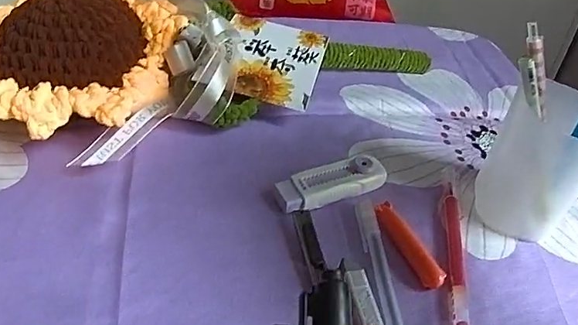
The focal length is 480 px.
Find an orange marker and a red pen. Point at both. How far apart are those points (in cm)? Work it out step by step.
Orange marker: pixel (409, 245), depth ≈ 29.1 cm
Red pen: pixel (453, 258), depth ≈ 29.6 cm
Offset in the image plane ≈ 3.1 cm
Depth offset = 29.6 - 29.1 = 0.5 cm
Distance = √(offset in the image plane² + depth offset²) = √(3.1² + 0.5²) = 3.1 cm
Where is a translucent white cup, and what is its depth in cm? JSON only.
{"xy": [542, 174], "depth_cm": 27.9}
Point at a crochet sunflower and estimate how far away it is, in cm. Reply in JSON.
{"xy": [62, 57], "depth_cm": 28.3}
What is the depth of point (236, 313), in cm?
25.0
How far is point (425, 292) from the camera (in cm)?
28.1
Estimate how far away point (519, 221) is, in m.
0.312
